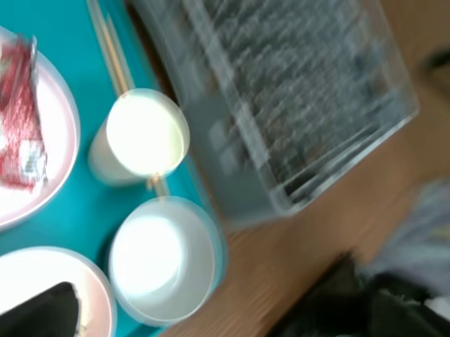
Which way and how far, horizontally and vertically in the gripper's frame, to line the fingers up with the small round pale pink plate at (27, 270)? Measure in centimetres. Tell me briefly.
It's 16.1 cm to the left and 10.8 cm down.

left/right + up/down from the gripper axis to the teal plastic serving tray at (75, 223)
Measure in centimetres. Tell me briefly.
You'd move 14.6 cm to the left and 10.3 cm down.

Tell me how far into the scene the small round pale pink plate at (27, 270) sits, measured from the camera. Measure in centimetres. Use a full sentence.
The small round pale pink plate at (27, 270) sits 26.5 cm from the camera.

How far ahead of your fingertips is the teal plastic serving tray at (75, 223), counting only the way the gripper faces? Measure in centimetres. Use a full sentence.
Projected onto the approach axis, the distance from the fingertips to the teal plastic serving tray at (75, 223) comes to 19.8 cm.

